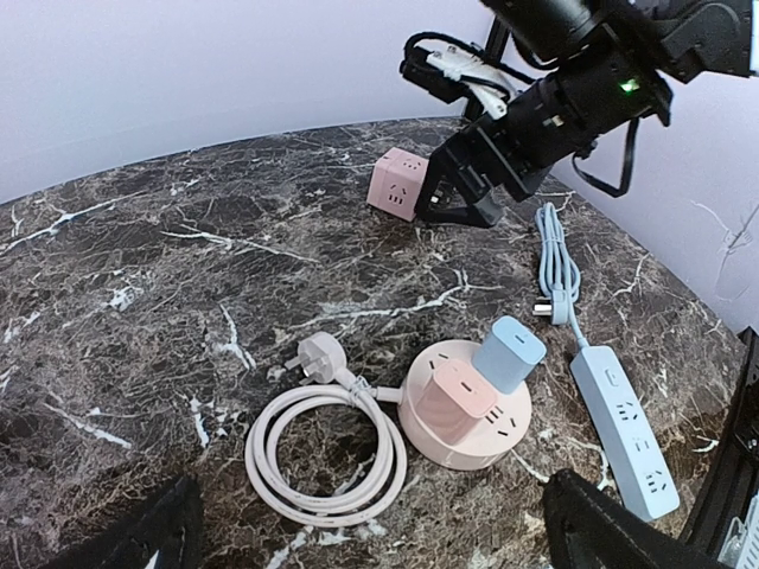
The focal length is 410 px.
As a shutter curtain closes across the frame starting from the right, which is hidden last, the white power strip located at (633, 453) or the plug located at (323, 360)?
the plug
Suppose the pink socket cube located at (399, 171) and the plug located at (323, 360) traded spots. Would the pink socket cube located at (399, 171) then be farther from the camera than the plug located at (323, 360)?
no
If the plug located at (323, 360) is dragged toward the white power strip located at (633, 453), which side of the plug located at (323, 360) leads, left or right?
right
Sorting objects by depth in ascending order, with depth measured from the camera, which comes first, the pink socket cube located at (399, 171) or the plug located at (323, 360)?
the plug
